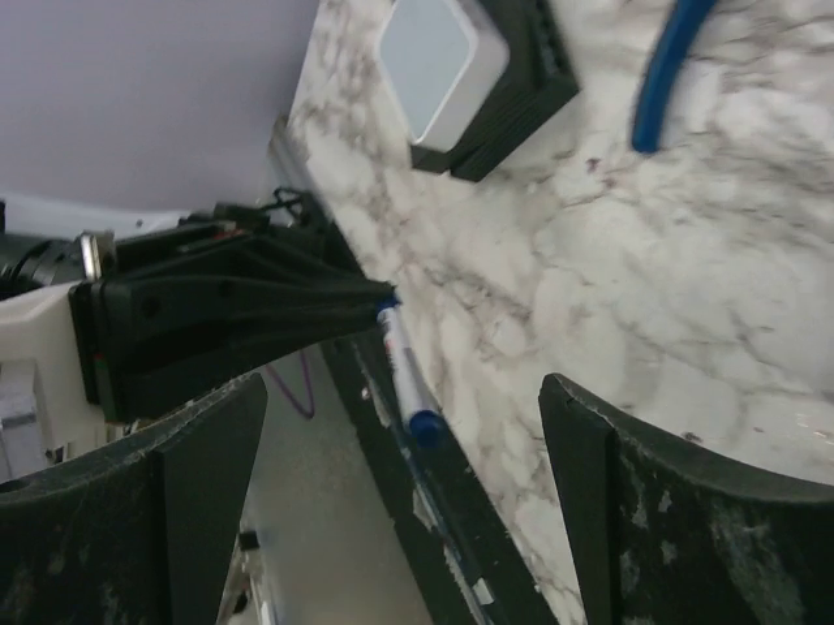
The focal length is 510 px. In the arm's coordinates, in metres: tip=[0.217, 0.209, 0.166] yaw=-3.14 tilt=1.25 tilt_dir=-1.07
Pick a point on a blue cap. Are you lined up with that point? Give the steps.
Blue cap: pixel (426, 426)
Spot straight below the gripper: (687, 377)
Offset right in the image ≈ -0.008 m
Offset up in the image ≈ -0.013 m
Image right, in the arm's axes = (cos(yaw), sin(yaw)) = (cos(-3.14), sin(-3.14)) = (-1.000, -0.002)
Image up, in the arm's axes = (-sin(yaw), cos(yaw)) = (0.002, -1.000)
Move = offset right × image right + offset up × image up = -0.008 × (-1.000, -0.002) + (-0.013) × (0.002, -1.000) = (0.008, 0.013) m
Target = tip + move = (0.217, 0.209) + (0.008, 0.013) = (0.225, 0.222) m
Length of the move = √(0.008² + 0.013²) = 0.015 m
Lined up (within 0.02 m)? 0.015 < 0.02, so yes
